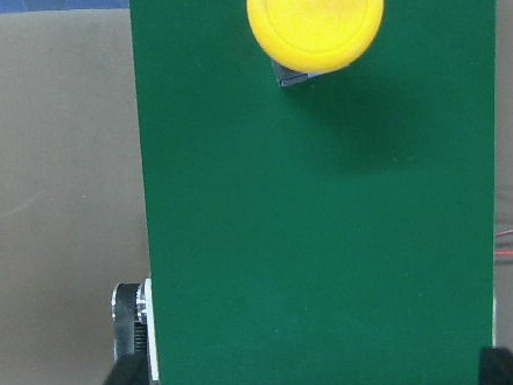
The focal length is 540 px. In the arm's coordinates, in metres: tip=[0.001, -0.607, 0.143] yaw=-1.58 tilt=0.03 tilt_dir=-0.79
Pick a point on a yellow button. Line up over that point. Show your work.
Yellow button: at (316, 0)
Spot straight below the gripper: (295, 284)
Error right in the image ≈ 0.004 m
Error up in the image ≈ 0.104 m
Image right, in the arm's axes = (cos(yaw), sin(yaw)) = (cos(-1.58), sin(-1.58)) = (-0.009, -1.000)
Image up, in the arm's axes = (-sin(yaw), cos(yaw)) = (1.000, -0.009)
Move = error right * image right + error up * image up = 0.004 * (-0.009, -1.000) + 0.104 * (1.000, -0.009) = (0.104, -0.005) m
New position = tip + move = (0.001, -0.607) + (0.104, -0.005) = (0.105, -0.612) m
Length of the move = sqrt(0.104^2 + (-0.005)^2) = 0.104 m
Lined up to begin with (within 0.02 m)? 0.104 >= 0.02, so no
